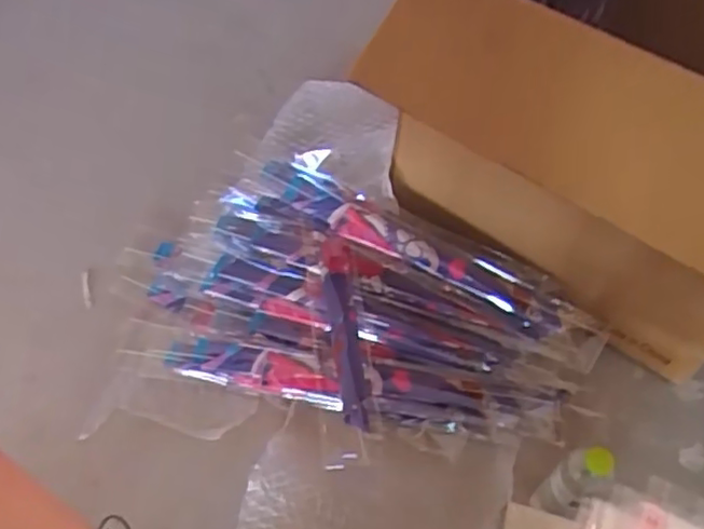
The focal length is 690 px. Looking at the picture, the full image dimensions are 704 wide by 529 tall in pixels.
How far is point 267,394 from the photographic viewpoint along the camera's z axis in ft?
3.549

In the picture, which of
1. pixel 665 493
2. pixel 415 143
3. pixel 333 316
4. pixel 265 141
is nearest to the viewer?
pixel 665 493

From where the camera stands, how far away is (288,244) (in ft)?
3.935

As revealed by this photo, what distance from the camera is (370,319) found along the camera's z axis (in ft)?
3.683

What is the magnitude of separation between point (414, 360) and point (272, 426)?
0.803 ft

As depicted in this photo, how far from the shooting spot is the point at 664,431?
109.1cm

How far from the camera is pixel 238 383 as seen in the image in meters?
1.089

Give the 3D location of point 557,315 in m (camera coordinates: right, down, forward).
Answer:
(0.322, 0.080, 1.095)

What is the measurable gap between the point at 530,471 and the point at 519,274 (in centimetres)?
32.0

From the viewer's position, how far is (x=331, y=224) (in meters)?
1.189

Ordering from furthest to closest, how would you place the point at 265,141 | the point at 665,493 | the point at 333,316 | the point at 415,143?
the point at 265,141, the point at 333,316, the point at 415,143, the point at 665,493

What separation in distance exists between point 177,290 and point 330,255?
269mm

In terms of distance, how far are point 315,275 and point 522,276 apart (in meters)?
0.346

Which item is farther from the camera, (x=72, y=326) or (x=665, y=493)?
(x=72, y=326)

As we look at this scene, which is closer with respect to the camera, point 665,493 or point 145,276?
point 665,493

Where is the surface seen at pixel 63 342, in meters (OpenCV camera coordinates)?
(-0.487, 0.132, 1.150)

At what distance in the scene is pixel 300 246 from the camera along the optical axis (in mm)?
1198

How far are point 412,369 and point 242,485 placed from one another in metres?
0.311

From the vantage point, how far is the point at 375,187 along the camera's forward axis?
123.3 centimetres

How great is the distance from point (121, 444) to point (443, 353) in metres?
0.515

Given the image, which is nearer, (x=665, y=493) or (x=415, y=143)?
(x=665, y=493)

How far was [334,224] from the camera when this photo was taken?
1.187 m

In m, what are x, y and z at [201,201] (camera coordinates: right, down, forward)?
(-0.281, -0.118, 1.281)
